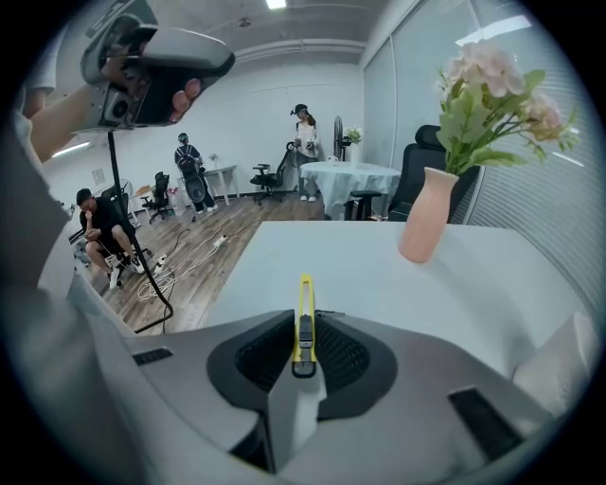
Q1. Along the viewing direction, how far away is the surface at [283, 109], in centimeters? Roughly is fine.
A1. roughly 211 centimetres

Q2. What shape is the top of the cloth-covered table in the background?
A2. Round

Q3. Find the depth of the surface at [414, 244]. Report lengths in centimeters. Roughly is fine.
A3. roughly 18 centimetres

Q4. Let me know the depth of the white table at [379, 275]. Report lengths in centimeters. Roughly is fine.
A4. roughly 17 centimetres

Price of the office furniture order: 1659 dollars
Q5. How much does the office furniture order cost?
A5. The office furniture order costs 1659 dollars.

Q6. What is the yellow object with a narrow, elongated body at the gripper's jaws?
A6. It looks like a yellow utility knife.

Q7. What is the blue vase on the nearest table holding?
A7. The vase is actually pink, and it holds pale pink flowers with green leaves.

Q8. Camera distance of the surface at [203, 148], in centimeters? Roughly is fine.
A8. roughly 255 centimetres

